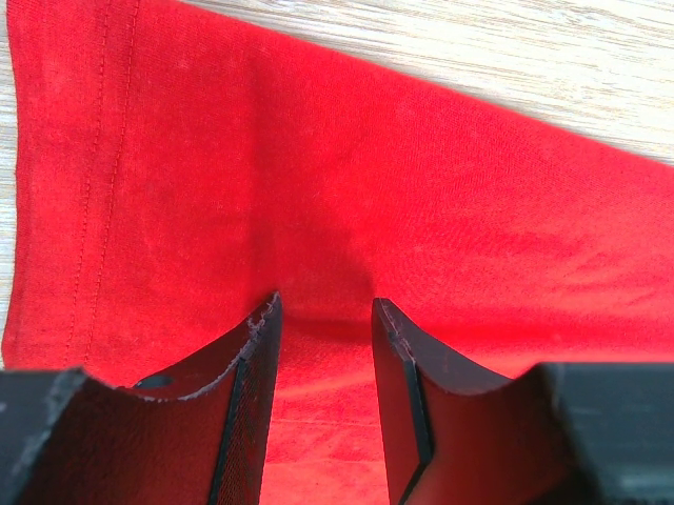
Query: How far forward, along the gripper's axis, is the red cloth @ (x=214, y=162) from the tips of the jaws, in cm? Leave out the unit.
Result: 2.3
Query: Compared with the jaws, is the red cloth @ (x=214, y=162) on the left or the right?
Result: left
